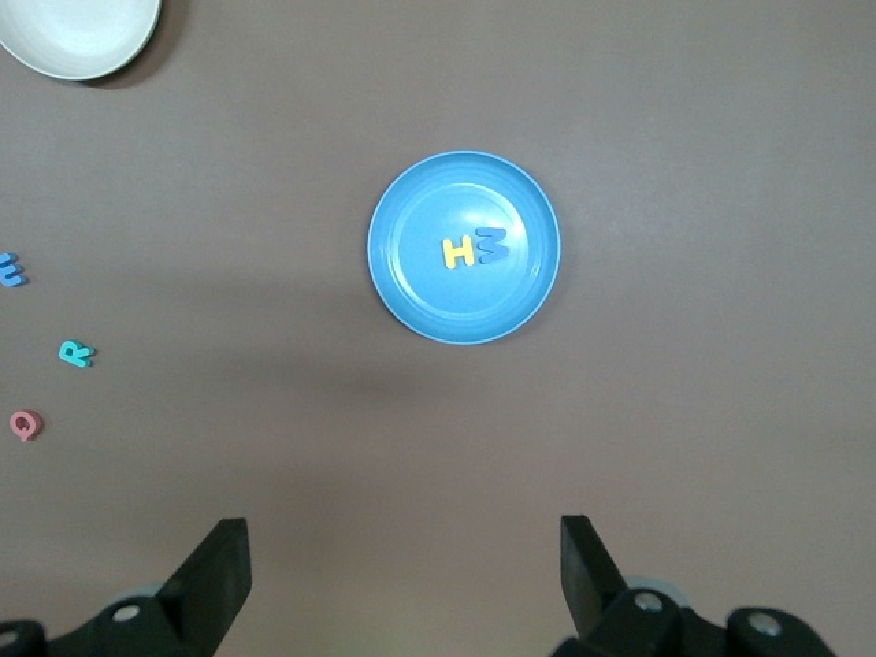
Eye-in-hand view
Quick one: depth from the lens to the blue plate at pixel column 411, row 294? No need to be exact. 23 inches
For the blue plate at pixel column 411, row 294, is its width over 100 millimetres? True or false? True
